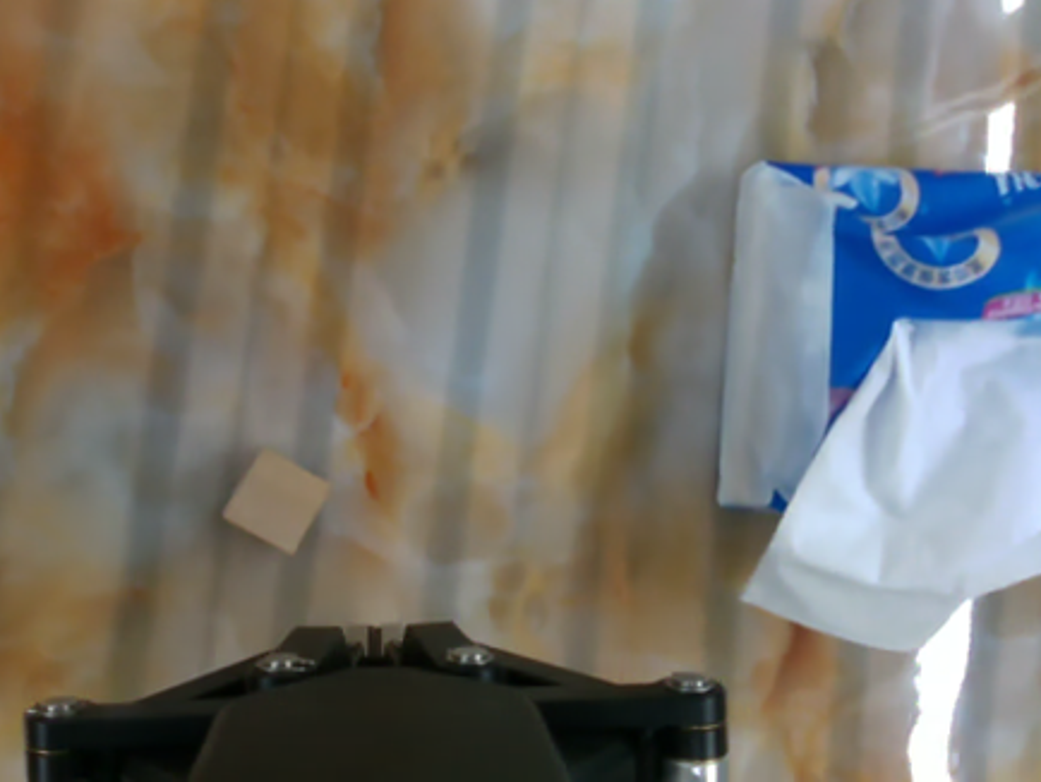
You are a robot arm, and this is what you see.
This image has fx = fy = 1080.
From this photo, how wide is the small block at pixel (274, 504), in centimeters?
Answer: 2.0cm
